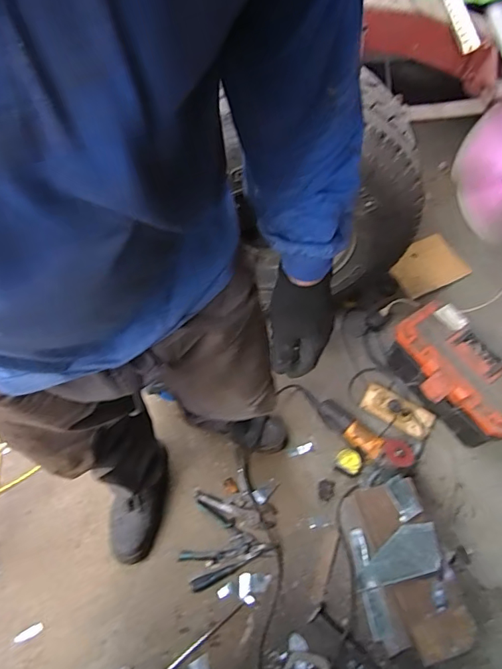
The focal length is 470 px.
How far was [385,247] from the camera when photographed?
1.207 meters

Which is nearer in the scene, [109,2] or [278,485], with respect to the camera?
[109,2]

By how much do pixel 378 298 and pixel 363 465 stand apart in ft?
1.912

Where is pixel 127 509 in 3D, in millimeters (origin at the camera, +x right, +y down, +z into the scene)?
(-298, 424, 1127)

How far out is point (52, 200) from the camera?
243 mm

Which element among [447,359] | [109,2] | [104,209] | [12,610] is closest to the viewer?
[109,2]

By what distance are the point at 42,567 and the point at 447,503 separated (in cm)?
106.6

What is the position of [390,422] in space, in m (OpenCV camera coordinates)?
(0.401, 0.254, 1.340)

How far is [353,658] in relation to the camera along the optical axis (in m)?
1.067

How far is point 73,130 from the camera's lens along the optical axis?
0.207 metres

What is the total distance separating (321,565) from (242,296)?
2.860 ft

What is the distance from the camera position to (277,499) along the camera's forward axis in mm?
1247

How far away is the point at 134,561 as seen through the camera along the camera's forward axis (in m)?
1.108

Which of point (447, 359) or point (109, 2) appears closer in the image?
point (109, 2)

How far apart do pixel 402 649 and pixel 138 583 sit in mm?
641

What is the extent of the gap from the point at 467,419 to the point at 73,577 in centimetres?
107.3

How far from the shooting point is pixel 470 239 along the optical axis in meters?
1.817

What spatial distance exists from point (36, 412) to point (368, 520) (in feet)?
2.501

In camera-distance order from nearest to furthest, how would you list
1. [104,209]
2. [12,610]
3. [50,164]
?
[50,164], [104,209], [12,610]

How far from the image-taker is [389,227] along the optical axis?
115.9 cm

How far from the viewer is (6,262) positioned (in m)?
0.267

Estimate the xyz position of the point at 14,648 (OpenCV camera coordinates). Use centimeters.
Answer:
(-53.6, 71.1, 105.4)
